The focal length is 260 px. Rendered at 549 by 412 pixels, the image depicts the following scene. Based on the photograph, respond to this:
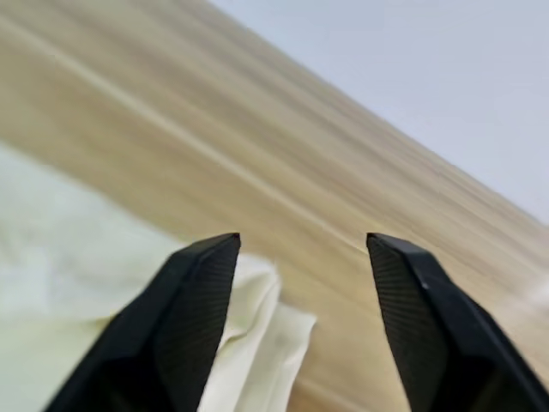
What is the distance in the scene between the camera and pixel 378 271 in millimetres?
89

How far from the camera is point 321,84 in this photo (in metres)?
0.416

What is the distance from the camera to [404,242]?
82 mm

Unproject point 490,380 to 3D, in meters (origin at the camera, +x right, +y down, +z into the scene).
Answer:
(0.041, 0.031, 0.049)

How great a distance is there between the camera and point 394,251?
7.5 centimetres

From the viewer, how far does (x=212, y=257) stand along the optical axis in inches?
2.97

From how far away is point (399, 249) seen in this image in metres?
0.074

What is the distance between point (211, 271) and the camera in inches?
2.94

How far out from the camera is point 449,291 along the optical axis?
0.201 ft

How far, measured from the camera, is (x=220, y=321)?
85 millimetres

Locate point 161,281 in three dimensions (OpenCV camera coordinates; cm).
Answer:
(-2.8, 1.5, 6.4)
